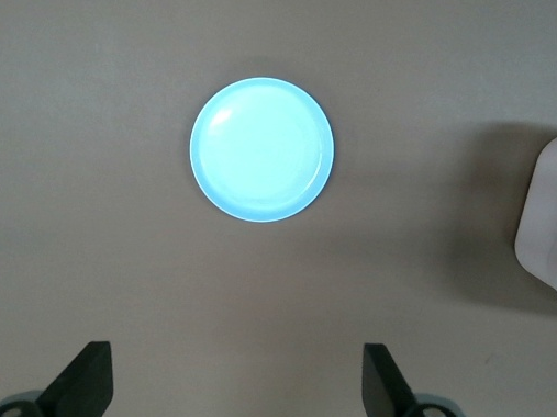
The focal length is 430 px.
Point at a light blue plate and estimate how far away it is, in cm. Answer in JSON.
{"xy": [262, 144], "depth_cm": 56.4}
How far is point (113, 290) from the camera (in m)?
0.605
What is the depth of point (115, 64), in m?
0.550
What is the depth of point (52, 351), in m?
0.622
